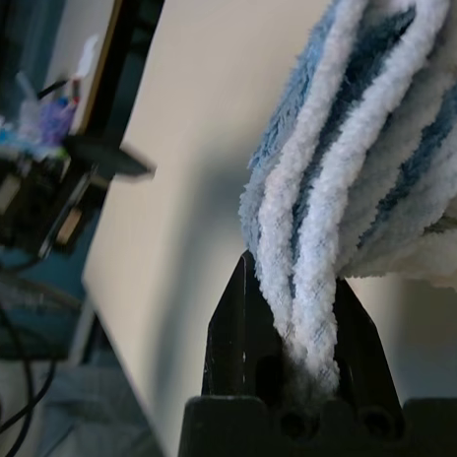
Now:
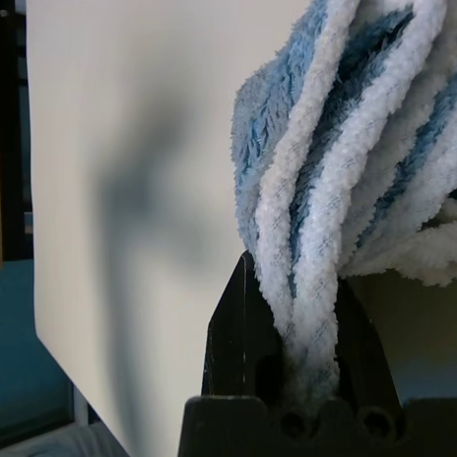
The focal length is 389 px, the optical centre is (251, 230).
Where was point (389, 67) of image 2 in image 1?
moved
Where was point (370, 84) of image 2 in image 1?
moved
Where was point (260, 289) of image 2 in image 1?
on the gripper
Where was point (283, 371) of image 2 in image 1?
on the gripper
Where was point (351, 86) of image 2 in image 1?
on the gripper
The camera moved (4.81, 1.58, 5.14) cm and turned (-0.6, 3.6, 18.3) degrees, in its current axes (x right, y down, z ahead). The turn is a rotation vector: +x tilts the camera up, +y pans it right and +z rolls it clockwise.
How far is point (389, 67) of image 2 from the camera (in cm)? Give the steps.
Match in image 1: it moved, so can't triangulate
Depth by eye ~ 7.9 cm
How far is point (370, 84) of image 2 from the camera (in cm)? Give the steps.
Match in image 1: it moved, so can't triangulate
Depth by eye ~ 8.1 cm
